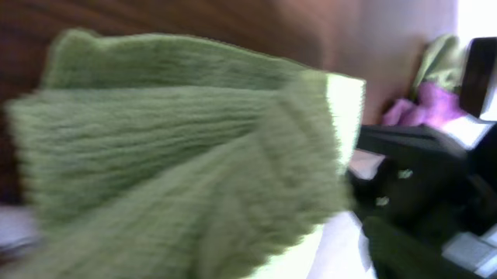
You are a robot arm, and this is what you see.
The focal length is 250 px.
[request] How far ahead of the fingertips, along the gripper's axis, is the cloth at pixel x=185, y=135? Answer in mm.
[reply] 5 mm
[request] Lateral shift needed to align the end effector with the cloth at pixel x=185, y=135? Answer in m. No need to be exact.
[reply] left 0.02 m
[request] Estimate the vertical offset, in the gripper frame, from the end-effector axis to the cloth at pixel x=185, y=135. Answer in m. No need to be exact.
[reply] up 0.04 m
